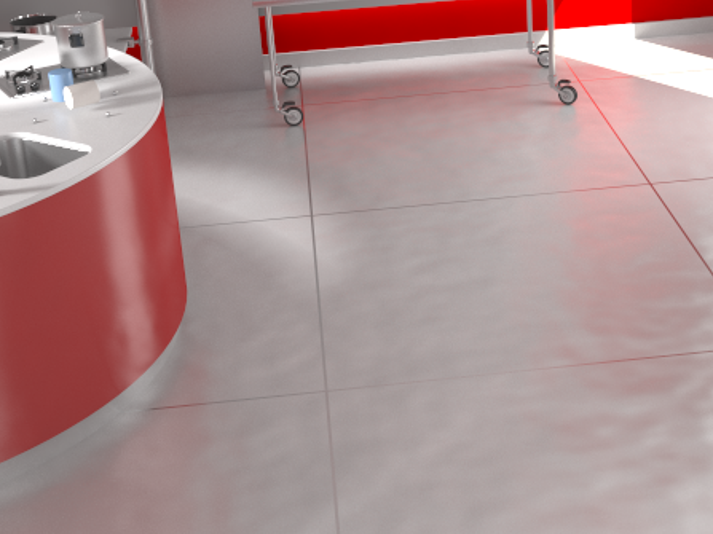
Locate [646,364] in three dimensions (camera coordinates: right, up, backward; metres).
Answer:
(0.98, -0.33, -4.80)

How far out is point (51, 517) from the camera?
14.1 ft

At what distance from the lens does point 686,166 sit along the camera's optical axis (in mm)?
6353

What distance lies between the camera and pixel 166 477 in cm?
443

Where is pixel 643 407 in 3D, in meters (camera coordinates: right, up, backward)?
(0.92, -0.45, -4.56)

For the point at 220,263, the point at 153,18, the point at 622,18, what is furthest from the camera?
the point at 622,18

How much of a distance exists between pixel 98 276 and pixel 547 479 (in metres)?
1.53

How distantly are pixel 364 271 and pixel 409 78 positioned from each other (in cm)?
244

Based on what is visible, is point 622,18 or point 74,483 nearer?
point 74,483

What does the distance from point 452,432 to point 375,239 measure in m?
1.52

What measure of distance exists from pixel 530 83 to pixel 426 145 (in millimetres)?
1037

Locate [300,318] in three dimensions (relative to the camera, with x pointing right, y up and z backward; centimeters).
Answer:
(-21, -19, -530)

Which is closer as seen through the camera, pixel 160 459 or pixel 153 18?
pixel 160 459

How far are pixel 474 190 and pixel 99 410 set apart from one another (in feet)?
7.33

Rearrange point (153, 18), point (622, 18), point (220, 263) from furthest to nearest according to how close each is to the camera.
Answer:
point (622, 18), point (153, 18), point (220, 263)

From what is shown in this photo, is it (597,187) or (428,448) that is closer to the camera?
(428,448)

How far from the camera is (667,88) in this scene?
7343 millimetres

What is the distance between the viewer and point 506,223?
5933 millimetres

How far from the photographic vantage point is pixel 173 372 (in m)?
5.01

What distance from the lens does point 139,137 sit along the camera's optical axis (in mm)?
4657

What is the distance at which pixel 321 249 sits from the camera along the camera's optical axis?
584cm

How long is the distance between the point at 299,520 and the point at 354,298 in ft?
4.57

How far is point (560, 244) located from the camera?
5706 millimetres
